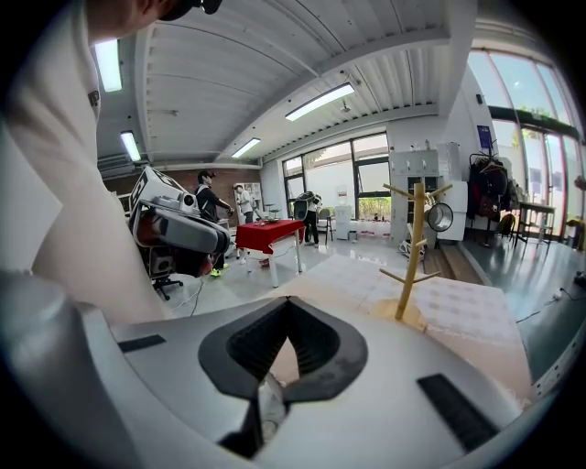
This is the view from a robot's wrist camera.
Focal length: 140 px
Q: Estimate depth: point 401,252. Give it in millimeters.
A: About 2136 mm.
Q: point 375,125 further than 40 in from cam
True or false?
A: True
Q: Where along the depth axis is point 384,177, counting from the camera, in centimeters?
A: The camera is 286.5 cm from point 384,177.
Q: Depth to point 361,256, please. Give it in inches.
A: It's 92.9 in away.
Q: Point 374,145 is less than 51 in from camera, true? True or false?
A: False
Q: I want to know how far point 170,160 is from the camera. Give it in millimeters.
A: The camera is 3236 mm from point 170,160.
